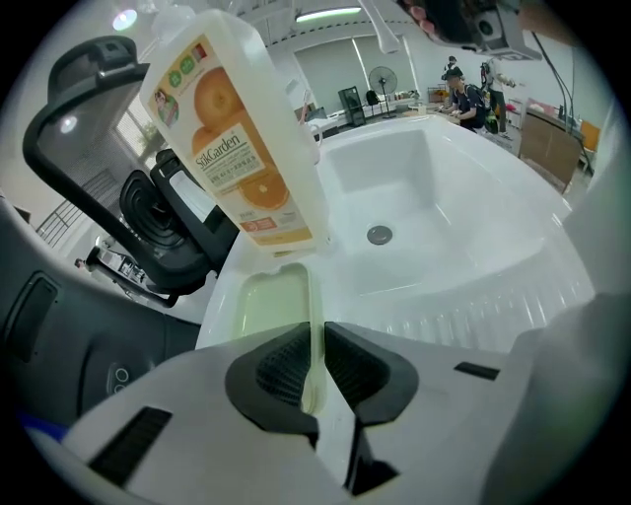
**Question:** Depth estimate for the spot at pixel (203, 210), please. Measure in cm. Digits only.
**Answer:** 39.3

**Question:** Depth to the spot at pixel (401, 159), please. Measure in cm. Digits only.
**Answer:** 33.4

**Question:** The spot at pixel (398, 126) further away than the spot at pixel (217, 224)? (yes/no)
**Answer:** No

**Question:** Pick the farther one: the spot at pixel (437, 178) or the spot at pixel (340, 136).
**Answer:** spot at pixel (340, 136)

**Question:** How far is the spot at pixel (351, 160) from where the picture was taken? Measure in cm. Digits only.
**Answer:** 35.8

